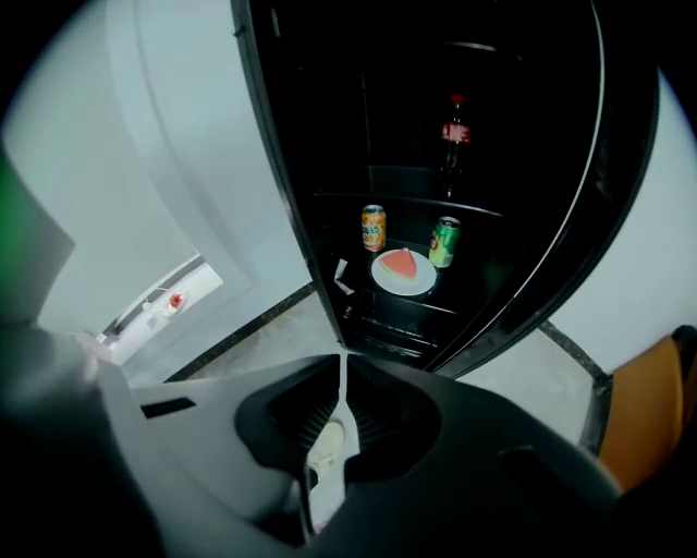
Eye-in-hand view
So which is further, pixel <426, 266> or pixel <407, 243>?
pixel <407, 243>

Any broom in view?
no

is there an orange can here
yes

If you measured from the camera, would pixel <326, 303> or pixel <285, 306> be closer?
pixel <326, 303>

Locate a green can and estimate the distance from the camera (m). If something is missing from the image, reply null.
<443, 243>, 0.346 metres

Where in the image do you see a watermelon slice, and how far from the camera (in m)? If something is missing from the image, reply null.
<403, 265>, 0.357 metres

